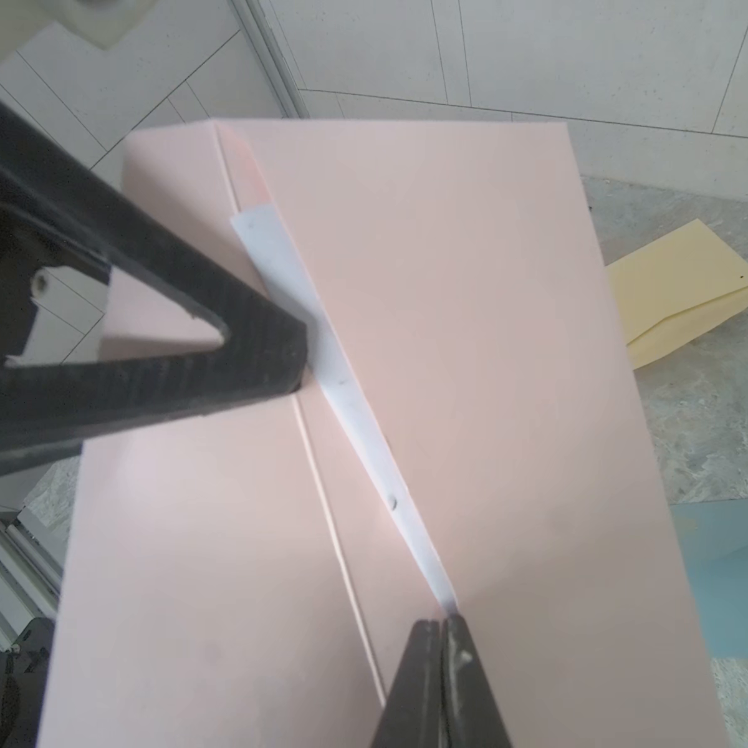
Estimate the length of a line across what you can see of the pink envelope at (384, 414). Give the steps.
Real size ≈ 13.5 cm
Endpoints: (384, 121), (384, 697)
Apparent size = 697 - 121 = 576 px
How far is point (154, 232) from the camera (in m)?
0.081
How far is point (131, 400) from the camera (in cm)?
7.9
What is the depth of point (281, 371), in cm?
9.4
